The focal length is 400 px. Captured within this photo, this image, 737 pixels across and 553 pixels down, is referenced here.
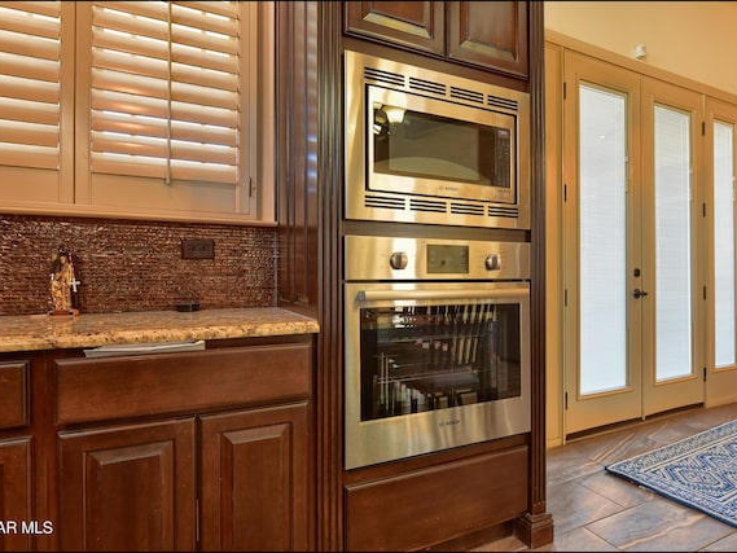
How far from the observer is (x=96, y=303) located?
139 cm

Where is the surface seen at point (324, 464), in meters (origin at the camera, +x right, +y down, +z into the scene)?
(-0.12, 0.53, 1.14)

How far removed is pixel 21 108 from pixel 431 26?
1.30 m

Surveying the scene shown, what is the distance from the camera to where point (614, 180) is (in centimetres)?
235

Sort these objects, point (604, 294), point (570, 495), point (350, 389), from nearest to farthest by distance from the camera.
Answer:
point (350, 389), point (570, 495), point (604, 294)

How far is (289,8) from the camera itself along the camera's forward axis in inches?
54.9

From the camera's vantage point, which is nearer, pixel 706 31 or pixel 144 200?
pixel 144 200

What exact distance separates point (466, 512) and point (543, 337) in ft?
2.11

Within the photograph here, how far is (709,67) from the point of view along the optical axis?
261cm

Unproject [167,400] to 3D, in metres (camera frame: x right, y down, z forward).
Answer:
(-0.49, 0.30, 0.99)

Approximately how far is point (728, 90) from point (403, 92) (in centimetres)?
268

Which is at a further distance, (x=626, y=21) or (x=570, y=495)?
(x=626, y=21)

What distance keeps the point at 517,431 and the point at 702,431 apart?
5.38ft

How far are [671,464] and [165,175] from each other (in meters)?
2.51

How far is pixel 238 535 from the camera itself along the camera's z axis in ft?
3.48

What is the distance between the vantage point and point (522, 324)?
1.40m

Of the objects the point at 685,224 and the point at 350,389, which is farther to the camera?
the point at 685,224

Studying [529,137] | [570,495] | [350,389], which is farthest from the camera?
[570,495]

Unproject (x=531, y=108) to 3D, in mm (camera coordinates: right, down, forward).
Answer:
(581, -599, 1426)

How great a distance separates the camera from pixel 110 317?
128cm

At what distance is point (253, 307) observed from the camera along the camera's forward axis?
5.20 ft

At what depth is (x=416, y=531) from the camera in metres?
1.25

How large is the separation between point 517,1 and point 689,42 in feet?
7.07
